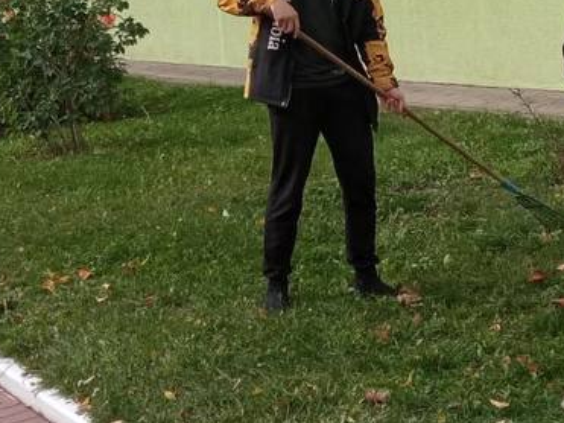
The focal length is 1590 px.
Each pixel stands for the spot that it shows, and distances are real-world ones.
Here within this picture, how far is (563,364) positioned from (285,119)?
1.58 m

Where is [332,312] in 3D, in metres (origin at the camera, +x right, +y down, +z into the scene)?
(0.20, 0.40, 6.31)

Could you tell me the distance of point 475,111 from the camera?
11.5 meters

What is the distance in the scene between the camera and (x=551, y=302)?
20.3 ft

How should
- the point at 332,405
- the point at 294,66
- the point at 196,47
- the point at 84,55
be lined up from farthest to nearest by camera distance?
1. the point at 196,47
2. the point at 84,55
3. the point at 294,66
4. the point at 332,405

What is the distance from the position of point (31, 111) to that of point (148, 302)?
5.56 metres

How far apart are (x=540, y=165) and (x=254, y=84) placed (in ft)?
10.0

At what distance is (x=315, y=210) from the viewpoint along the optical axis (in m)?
8.43

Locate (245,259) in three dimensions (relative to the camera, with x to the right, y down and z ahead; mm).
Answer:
(-168, 222, 7453)

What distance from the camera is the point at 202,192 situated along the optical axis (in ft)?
31.0

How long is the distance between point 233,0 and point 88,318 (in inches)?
59.2

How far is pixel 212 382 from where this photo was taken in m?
5.56

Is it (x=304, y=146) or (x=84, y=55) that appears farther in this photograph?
(x=84, y=55)

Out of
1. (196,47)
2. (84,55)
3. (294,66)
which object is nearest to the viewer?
(294,66)

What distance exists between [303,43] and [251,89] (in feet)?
0.92

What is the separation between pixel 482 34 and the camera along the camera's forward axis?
13.5 m

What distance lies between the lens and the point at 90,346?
6.24 metres

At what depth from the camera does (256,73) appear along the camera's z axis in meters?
6.25

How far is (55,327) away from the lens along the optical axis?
6.62 meters

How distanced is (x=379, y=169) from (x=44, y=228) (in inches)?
79.2

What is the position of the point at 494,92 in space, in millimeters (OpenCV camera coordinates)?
(1767, -989, 13070)

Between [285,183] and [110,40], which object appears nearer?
[285,183]

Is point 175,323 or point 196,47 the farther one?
point 196,47
